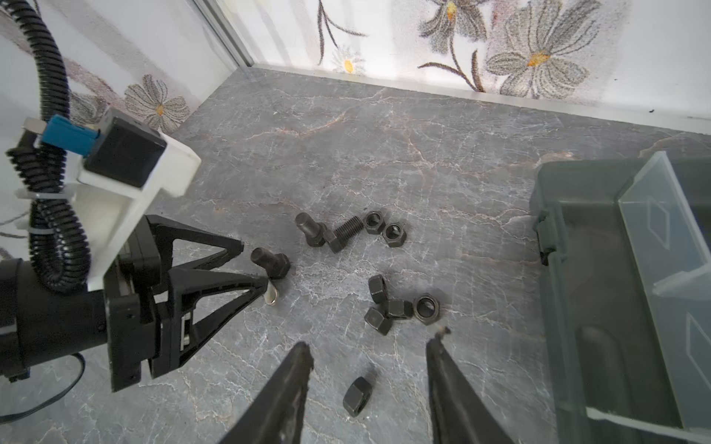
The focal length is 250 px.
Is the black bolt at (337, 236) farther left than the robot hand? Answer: Yes.
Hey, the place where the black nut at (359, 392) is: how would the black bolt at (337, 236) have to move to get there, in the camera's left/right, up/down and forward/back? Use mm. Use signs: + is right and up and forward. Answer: (+23, -100, -70)
